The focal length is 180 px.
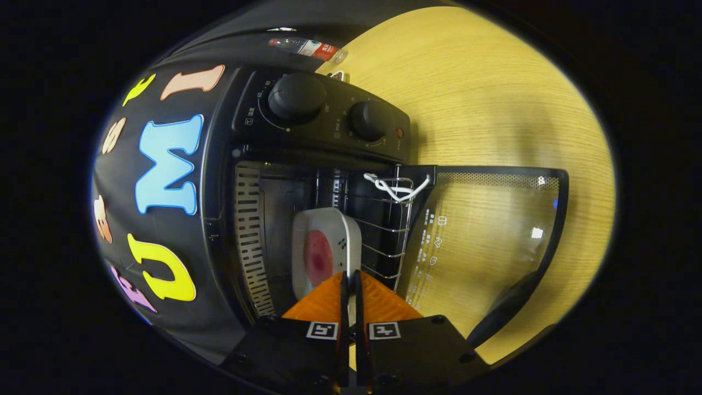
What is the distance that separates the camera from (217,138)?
72 mm

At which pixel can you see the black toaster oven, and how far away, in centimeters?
[328, 139], 10.9 centimeters

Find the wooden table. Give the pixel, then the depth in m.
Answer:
(482,99), 0.115 m

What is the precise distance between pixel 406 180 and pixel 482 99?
141 mm

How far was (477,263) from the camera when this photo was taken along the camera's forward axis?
0.378ft

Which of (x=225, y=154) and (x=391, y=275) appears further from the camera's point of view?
(x=391, y=275)

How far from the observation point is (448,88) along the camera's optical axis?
144mm

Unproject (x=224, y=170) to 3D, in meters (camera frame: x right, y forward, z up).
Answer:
(-0.080, 0.084, 0.021)

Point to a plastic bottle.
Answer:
(307, 48)

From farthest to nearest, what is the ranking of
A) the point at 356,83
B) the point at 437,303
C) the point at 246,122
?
the point at 356,83 → the point at 437,303 → the point at 246,122

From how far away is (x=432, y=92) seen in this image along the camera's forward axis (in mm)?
162

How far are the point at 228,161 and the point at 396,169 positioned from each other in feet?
0.43

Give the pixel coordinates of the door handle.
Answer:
(510,302)

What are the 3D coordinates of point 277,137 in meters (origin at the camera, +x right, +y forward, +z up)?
(-0.046, 0.090, 0.042)

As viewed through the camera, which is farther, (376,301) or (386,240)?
(386,240)

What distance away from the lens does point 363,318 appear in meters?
0.07

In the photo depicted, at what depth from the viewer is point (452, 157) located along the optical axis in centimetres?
14.6

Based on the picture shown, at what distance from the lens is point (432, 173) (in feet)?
0.41

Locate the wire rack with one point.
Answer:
(392,241)

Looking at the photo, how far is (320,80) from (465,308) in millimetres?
247

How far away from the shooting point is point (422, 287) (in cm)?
14.9

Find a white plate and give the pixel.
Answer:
[334, 228]

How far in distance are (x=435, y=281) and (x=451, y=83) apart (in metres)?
0.26
